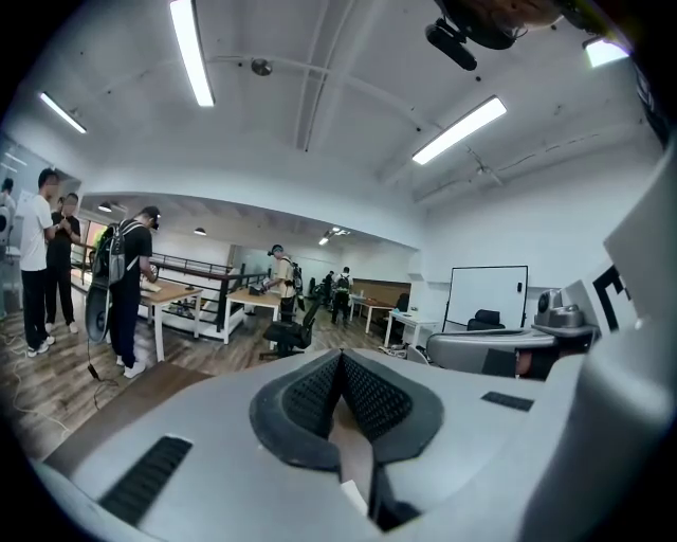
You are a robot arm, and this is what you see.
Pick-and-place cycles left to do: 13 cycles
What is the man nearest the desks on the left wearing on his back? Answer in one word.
Backpack

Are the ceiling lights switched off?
No, the ceiling lights are on.

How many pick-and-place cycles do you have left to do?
I have 13 cycles left to do.

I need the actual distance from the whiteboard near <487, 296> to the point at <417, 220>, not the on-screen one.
roughly 2.04 m

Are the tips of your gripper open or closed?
The tips of my gripper are closed.

